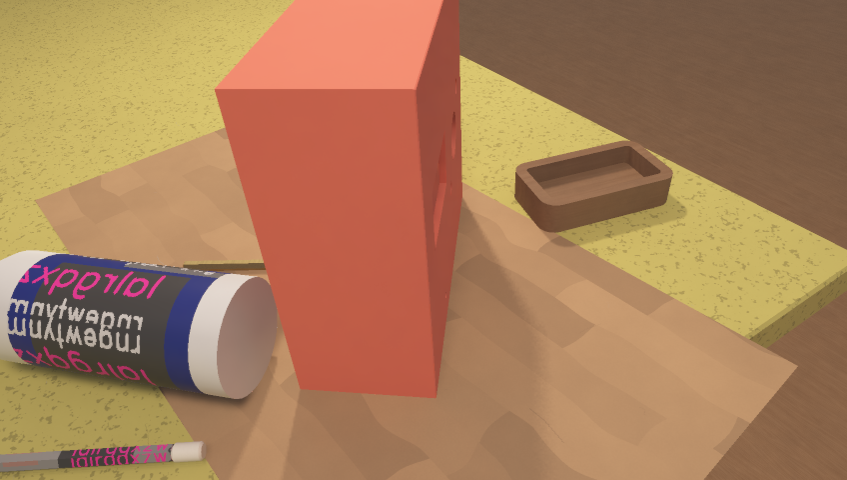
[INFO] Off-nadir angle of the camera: 52°
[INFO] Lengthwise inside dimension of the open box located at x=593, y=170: 8.6 cm
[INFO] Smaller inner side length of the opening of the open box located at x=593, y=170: 4.2 cm
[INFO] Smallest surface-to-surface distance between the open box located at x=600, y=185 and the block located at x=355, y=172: 3.9 cm
